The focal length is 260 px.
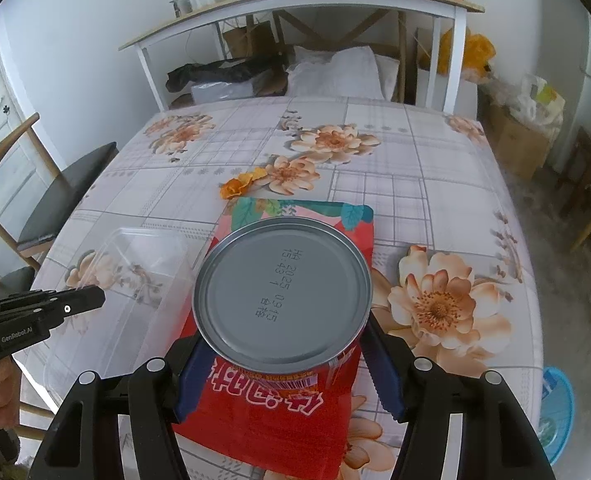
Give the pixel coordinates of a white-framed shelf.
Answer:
[297,8]

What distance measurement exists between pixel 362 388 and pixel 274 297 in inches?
4.06

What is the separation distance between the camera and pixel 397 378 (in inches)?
2.62

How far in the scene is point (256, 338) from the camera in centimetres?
7.7

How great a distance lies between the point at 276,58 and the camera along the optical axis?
37.47 inches

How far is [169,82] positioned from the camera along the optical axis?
901 mm

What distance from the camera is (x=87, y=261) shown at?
23.6 cm

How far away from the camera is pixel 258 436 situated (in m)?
0.12

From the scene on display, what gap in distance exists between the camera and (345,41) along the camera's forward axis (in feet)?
3.82

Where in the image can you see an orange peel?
(239, 183)

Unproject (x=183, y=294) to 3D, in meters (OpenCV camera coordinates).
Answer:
(-0.094, 0.045, 0.197)

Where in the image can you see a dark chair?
(64,190)

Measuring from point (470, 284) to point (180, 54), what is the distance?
175.7cm

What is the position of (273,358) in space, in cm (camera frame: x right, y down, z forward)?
(-0.7, 3.6, 7.2)

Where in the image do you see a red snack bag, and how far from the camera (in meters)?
(285,413), 0.130 meters

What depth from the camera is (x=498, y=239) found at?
19.0cm

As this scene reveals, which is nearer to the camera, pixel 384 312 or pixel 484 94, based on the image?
pixel 384 312

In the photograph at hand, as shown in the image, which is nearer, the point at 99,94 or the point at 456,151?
the point at 456,151

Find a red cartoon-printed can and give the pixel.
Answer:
(282,285)

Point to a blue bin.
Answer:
(556,413)

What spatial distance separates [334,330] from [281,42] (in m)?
2.02

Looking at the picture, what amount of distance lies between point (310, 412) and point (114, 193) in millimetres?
387

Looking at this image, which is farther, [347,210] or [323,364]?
[347,210]
